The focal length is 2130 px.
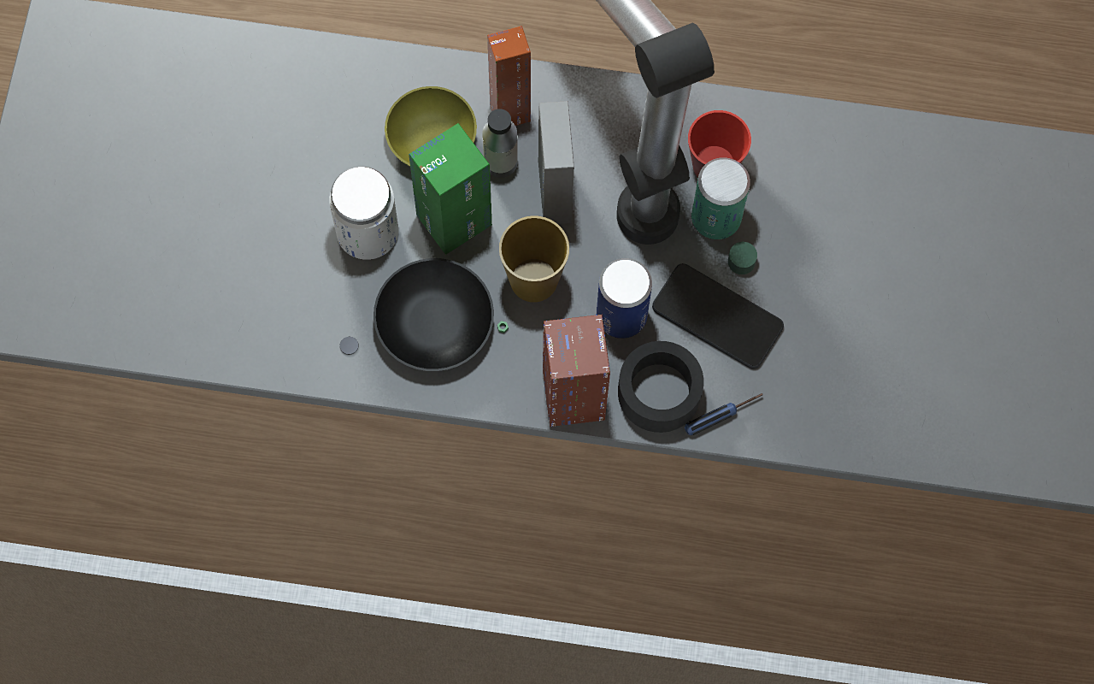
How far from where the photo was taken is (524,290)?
2.703m

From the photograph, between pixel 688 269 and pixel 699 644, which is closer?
pixel 699 644

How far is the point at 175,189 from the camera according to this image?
280.6cm

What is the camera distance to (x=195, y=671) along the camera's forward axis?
2672 millimetres

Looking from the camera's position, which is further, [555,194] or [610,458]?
[610,458]

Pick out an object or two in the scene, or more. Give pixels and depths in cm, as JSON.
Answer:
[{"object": "box", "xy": [555, 161], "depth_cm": 262.7}, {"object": "coin", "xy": [349, 345], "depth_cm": 273.3}]

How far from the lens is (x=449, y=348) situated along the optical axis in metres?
2.731

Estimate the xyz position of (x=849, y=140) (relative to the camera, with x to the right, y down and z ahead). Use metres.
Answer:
(0.403, -0.268, 2.838)

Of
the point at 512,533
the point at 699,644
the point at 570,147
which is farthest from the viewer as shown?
the point at 512,533

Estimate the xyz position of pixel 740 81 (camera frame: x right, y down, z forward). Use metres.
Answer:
(0.350, -0.470, 3.842)

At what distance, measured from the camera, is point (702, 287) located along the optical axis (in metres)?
2.757

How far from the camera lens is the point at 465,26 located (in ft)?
12.712

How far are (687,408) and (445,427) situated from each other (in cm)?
102.3

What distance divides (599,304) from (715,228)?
7.62 inches

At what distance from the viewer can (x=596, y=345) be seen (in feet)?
8.322

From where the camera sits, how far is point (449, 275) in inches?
108.34

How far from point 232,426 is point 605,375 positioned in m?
1.246

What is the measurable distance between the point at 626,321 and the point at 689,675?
0.581m
